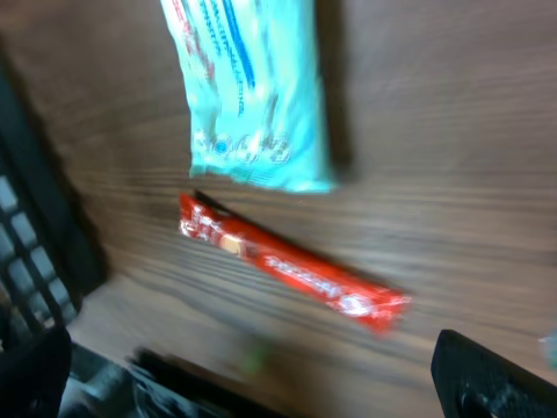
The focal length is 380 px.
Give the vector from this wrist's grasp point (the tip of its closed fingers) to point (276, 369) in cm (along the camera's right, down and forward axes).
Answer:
(0.5, 9.6, 21.1)

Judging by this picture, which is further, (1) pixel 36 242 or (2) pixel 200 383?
(2) pixel 200 383

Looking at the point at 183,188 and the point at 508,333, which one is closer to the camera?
the point at 508,333

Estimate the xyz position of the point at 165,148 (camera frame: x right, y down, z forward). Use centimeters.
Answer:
(-7.9, -4.2, 25.6)

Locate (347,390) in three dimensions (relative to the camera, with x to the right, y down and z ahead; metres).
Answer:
(0.048, 0.129, 0.270)

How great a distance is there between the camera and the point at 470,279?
185 millimetres

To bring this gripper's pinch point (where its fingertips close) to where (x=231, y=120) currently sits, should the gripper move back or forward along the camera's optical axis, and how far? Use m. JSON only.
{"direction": "forward", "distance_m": 0.085}

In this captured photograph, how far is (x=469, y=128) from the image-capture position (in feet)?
0.51

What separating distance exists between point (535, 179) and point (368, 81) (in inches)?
3.01

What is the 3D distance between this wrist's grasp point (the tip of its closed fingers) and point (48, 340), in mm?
47

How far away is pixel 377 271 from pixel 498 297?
0.06m

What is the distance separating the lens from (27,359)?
73 millimetres

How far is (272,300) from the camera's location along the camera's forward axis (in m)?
0.27

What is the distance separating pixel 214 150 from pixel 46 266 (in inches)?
10.13

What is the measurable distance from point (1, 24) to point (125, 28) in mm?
155

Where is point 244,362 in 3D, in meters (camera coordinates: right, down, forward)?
(-0.030, 0.134, 0.327)

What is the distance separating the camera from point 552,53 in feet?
0.44

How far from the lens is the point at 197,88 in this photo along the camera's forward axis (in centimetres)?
18.7

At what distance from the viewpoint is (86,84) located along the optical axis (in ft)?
0.88

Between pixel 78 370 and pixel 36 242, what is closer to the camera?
pixel 36 242

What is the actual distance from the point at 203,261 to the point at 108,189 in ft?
0.36

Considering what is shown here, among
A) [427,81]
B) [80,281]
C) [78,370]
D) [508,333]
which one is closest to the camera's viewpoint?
[427,81]

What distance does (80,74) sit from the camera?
0.27m

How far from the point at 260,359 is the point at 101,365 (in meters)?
0.35

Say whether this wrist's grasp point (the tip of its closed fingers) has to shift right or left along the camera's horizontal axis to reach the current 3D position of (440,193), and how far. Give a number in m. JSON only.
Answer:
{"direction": "right", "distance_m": 0.079}

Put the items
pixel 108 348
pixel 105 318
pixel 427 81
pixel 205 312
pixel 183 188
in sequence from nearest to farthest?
pixel 427 81
pixel 183 188
pixel 205 312
pixel 105 318
pixel 108 348

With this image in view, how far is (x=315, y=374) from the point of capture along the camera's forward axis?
281 mm
